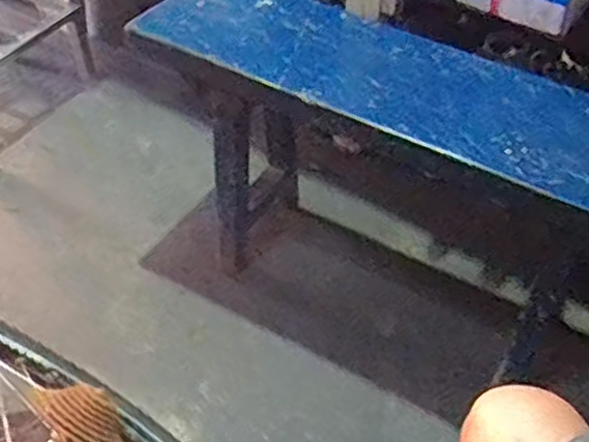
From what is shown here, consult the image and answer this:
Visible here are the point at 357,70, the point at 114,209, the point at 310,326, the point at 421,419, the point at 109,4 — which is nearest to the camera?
the point at 357,70

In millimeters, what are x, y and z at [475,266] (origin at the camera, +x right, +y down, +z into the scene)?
(338, 85, 1344)

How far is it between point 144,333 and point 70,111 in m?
0.62

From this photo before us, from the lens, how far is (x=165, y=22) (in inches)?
43.13

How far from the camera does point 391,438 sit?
43.86 inches

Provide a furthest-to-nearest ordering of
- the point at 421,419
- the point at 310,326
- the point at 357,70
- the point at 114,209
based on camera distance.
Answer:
1. the point at 114,209
2. the point at 310,326
3. the point at 421,419
4. the point at 357,70

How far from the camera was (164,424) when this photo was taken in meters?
1.14

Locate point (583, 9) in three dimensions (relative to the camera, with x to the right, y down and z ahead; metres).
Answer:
(0.438, -0.320, 1.069)

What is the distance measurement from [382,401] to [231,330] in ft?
0.94

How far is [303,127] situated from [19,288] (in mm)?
577

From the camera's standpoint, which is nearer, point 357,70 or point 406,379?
point 357,70

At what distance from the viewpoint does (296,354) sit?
1.23 m

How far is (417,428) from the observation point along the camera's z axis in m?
1.13

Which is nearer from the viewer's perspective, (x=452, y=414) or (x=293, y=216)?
(x=452, y=414)

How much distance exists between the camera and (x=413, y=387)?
1.24m

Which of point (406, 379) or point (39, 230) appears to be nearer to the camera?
point (406, 379)

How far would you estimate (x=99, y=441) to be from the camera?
786 mm

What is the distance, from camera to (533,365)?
114.5 centimetres

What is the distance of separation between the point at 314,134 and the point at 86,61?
59.9cm

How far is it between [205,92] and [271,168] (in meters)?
0.36

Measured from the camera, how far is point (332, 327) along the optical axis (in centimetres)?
127.5

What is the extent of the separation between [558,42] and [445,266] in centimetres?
44.6

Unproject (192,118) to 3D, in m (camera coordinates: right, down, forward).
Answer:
(-0.232, -0.234, 1.678)
